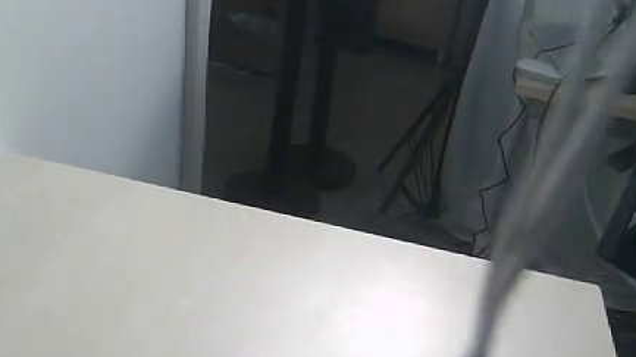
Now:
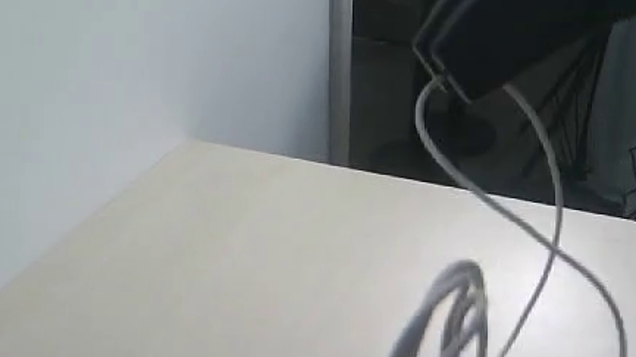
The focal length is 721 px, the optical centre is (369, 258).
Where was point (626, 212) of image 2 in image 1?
[475, 251]
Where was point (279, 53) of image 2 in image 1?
[125, 70]
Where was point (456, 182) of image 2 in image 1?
[313, 215]
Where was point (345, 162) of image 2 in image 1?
[197, 189]
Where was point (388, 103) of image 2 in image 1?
[248, 133]
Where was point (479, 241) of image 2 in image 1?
[331, 276]
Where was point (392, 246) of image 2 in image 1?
[237, 278]
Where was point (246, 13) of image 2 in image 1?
[86, 24]
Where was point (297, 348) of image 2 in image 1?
out of view
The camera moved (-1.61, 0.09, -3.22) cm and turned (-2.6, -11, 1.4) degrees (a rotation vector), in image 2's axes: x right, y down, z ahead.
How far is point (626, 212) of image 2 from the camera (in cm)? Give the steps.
Match in image 1: (475, 251)
Lens distortion: small
With the camera's turn undone = (475, 251) rotated by (2.6, 11, -1.4) degrees = (622, 213)
Shift in x = 622 - 626 = -4 px, too small to triangulate
Depth by eye ≈ 184.5 cm
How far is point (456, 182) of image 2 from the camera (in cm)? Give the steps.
Match in image 1: (313, 215)
Lens distortion: small
With the camera's turn undone = (313, 215) rotated by (2.6, 11, -1.4) degrees = (451, 181)
Shift in x = 451 - 456 = -5 px, too small to triangulate
Depth by eye ≈ 221.7 cm
